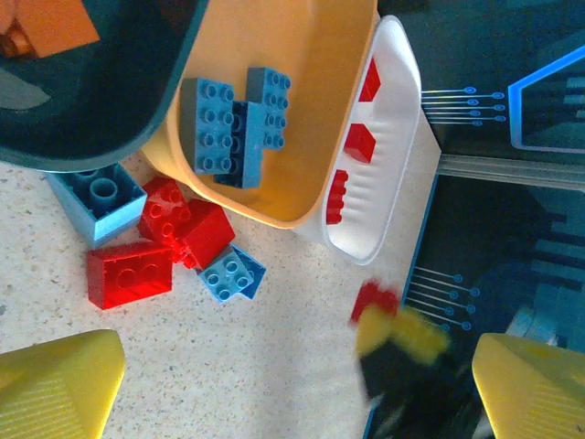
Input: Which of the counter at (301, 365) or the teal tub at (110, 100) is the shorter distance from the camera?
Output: teal tub
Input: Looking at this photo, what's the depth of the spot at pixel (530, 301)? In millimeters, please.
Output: 696
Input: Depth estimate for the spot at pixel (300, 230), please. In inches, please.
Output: 14
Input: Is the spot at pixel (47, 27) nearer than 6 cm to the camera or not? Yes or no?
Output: No.
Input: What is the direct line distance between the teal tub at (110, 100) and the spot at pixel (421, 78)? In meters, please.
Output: 0.52
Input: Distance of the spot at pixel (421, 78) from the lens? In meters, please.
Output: 0.57
